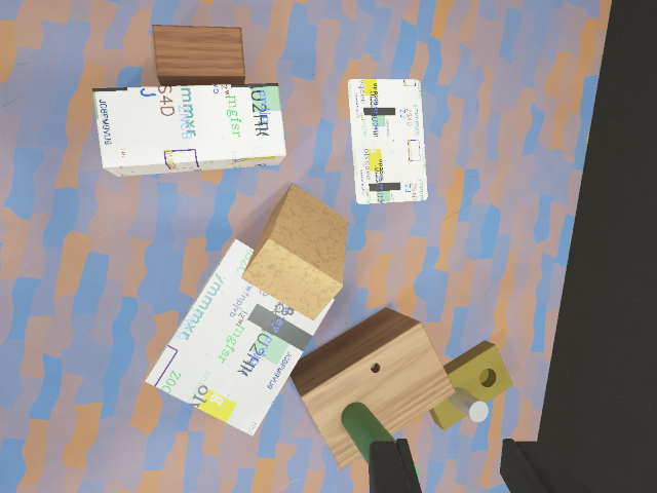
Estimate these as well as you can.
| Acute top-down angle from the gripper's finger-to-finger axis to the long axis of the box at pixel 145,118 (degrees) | 7° |
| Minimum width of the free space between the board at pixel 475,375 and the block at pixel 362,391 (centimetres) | 1 cm |
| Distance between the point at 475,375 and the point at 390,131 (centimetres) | 18 cm |
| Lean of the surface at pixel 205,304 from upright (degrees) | 90° |
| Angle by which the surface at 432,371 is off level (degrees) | 0° |
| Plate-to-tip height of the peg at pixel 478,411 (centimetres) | 3 cm |
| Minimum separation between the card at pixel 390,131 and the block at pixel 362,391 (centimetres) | 7 cm |
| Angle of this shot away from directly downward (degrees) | 14° |
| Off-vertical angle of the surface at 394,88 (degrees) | 90° |
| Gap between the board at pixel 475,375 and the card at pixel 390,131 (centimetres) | 12 cm |
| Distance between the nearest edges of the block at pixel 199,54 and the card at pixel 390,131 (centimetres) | 7 cm |
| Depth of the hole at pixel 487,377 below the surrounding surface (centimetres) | 1 cm |
